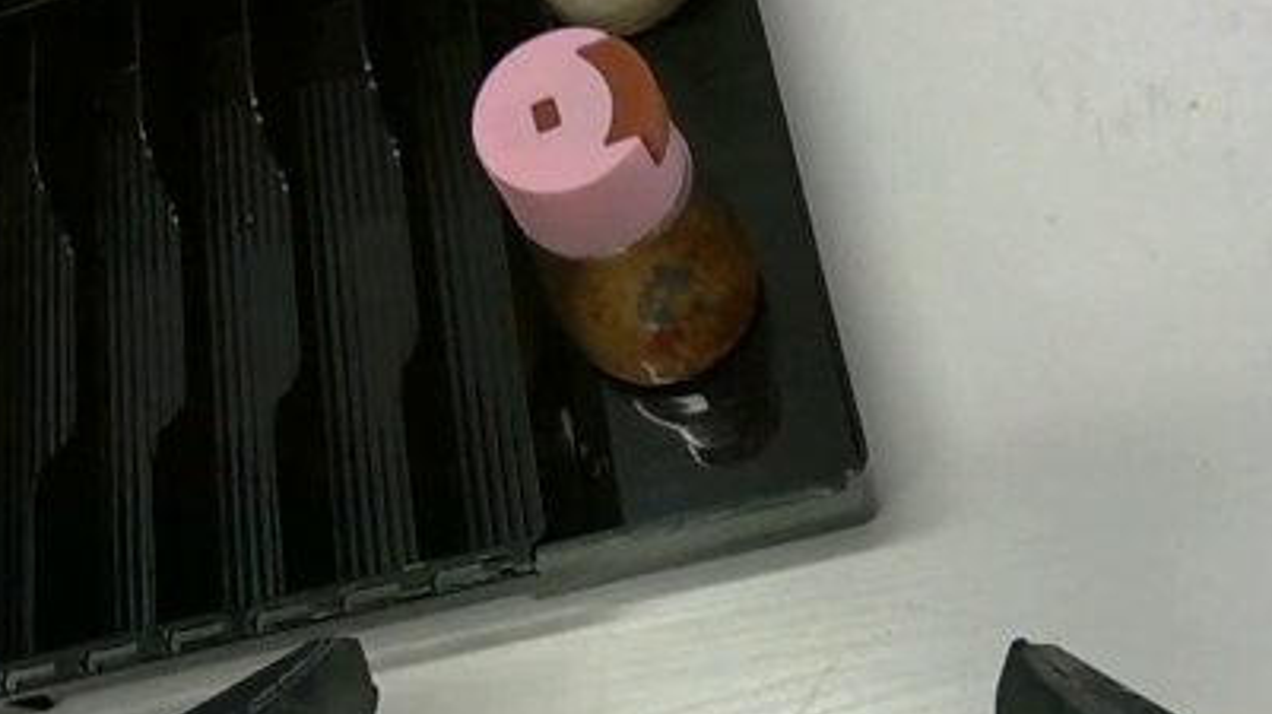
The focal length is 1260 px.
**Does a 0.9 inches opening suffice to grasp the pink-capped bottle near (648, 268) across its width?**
No

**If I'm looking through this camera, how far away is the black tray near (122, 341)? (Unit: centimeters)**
43.7 centimeters

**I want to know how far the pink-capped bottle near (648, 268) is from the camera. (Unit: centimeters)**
33.9 centimeters

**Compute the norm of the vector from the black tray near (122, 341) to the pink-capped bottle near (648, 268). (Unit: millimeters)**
212 millimeters

